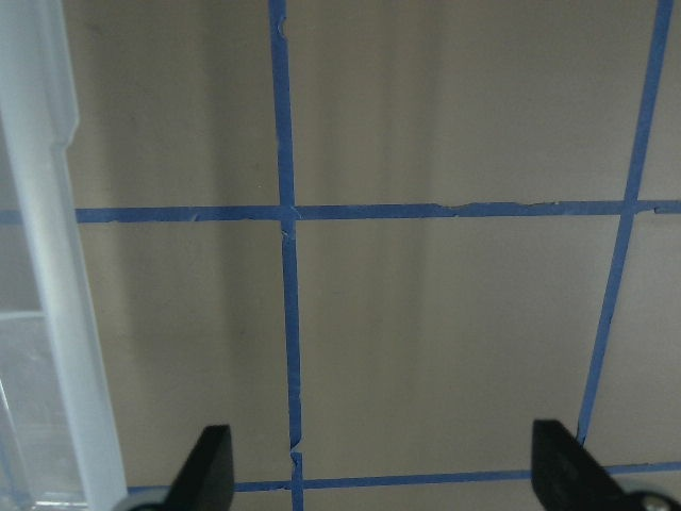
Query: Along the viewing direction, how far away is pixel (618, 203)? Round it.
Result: approximately 35 cm
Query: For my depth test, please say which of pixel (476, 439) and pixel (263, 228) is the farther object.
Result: pixel (476, 439)
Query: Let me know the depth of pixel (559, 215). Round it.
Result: approximately 35 cm
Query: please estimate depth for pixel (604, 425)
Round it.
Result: approximately 42 cm
